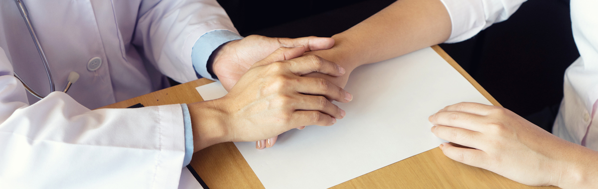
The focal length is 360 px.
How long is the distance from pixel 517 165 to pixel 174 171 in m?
0.54

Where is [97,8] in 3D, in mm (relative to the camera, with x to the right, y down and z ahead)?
(-436, -186, 777)

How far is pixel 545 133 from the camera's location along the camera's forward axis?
62 cm

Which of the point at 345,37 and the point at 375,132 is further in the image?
the point at 345,37

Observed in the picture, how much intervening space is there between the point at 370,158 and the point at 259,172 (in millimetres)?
188

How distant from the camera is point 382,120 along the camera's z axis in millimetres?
681

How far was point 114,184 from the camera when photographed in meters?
0.51

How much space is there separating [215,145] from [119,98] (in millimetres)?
470

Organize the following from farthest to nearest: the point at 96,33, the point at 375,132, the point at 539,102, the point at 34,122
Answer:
the point at 539,102, the point at 96,33, the point at 375,132, the point at 34,122

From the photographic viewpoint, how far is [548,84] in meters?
1.57

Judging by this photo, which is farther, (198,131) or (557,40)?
(557,40)

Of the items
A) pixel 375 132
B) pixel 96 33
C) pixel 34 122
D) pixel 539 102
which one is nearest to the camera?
pixel 34 122

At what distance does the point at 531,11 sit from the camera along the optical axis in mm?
1635

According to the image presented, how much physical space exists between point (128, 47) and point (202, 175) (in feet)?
1.82

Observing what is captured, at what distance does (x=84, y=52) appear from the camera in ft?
2.65

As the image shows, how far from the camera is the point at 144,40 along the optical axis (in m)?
0.93

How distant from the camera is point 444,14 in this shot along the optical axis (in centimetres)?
84

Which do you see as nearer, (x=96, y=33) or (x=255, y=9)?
(x=96, y=33)

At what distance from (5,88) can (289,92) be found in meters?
0.44

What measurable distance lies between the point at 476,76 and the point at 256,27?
1.10 metres

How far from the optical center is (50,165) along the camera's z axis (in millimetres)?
486

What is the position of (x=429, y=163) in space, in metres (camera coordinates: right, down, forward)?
(0.22, 0.12, 0.61)

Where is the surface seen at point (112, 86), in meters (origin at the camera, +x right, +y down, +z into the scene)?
(-0.47, -0.02, 0.91)
